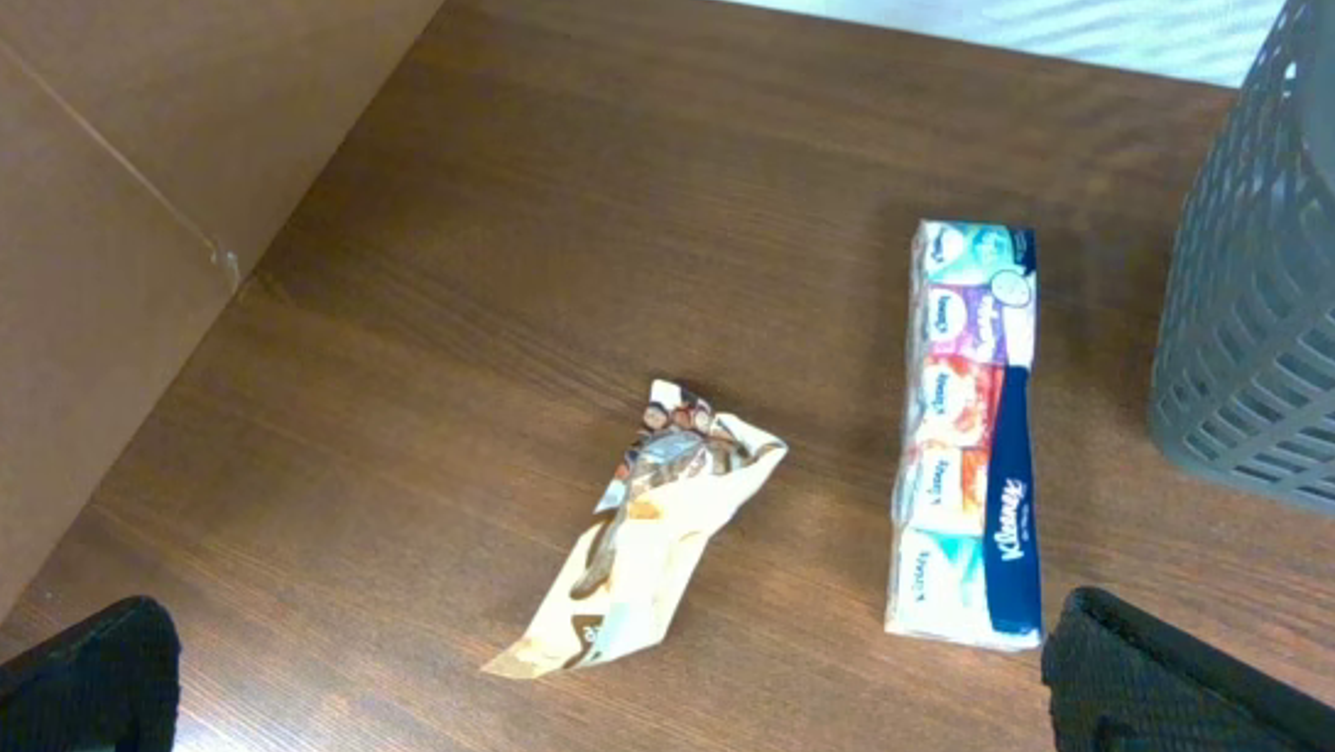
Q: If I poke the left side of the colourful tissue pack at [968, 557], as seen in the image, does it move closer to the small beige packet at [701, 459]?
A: no
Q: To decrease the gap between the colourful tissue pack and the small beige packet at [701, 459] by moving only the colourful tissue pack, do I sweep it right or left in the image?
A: left
